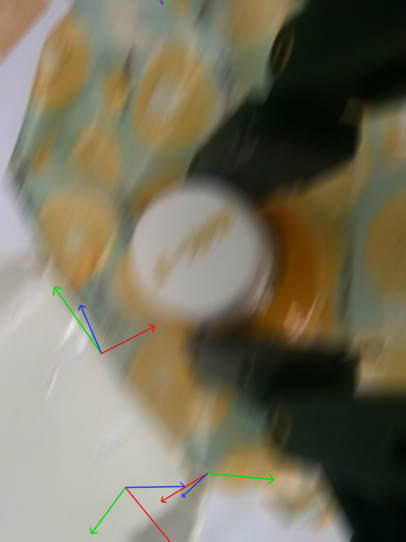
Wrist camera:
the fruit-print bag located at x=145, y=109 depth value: 209 mm
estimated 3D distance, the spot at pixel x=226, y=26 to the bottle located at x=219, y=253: 150 mm
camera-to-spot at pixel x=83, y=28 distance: 197 mm
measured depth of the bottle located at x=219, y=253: 87 mm
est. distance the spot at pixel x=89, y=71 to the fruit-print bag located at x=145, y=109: 36 mm
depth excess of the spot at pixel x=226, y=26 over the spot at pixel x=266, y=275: 100 mm
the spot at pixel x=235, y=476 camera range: 175 mm
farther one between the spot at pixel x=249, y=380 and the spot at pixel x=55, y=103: the spot at pixel x=55, y=103
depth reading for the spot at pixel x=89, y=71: 212 mm
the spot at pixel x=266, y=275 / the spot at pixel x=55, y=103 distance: 176 mm
